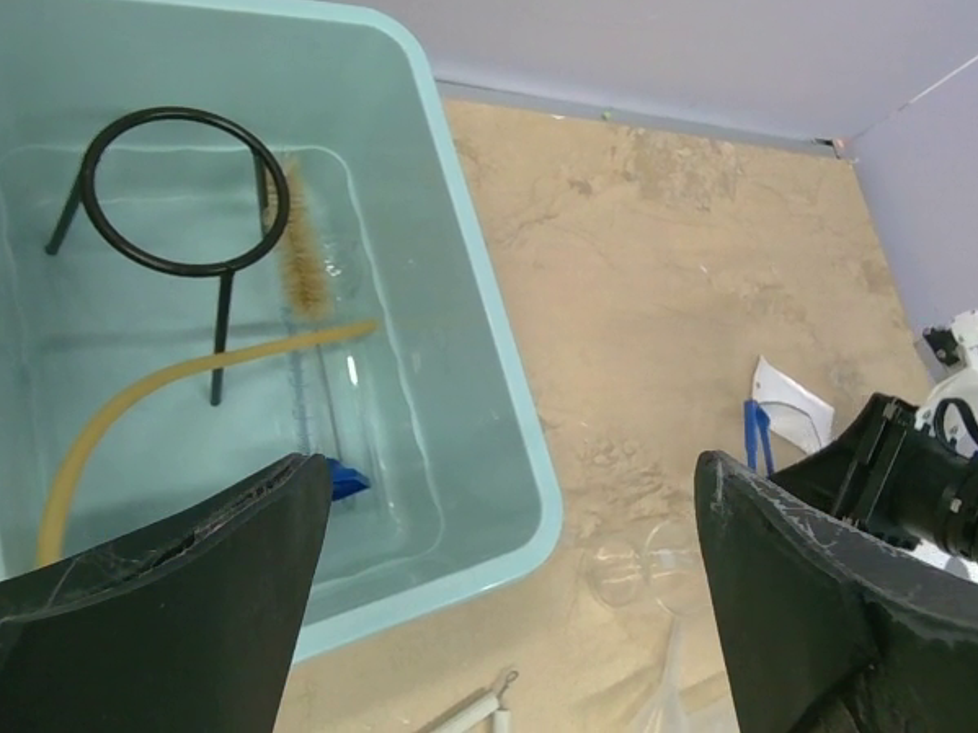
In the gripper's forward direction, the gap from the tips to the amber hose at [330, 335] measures twenty centimetres.
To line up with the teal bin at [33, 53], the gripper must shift left.
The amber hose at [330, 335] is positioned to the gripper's left.
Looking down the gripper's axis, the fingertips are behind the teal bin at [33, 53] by twenty-two centimetres.
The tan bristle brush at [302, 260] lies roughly twenty-nine centimetres from the fingertips.
